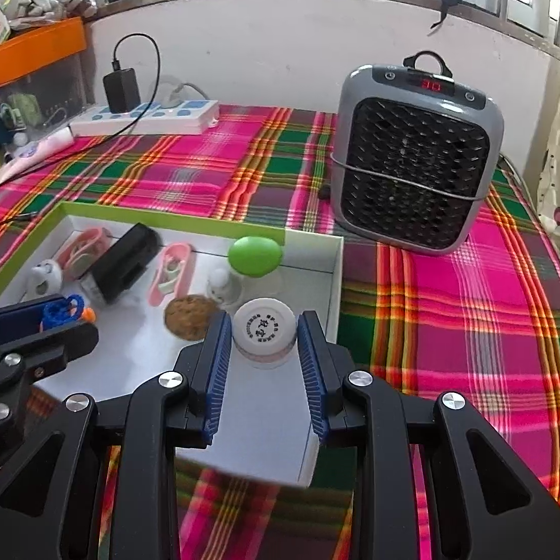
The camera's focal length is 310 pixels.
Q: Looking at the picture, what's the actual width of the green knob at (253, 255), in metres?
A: 0.033 metres
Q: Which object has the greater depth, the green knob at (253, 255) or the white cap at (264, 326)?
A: the green knob
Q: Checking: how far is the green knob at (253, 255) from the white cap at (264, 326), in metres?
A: 0.072 metres
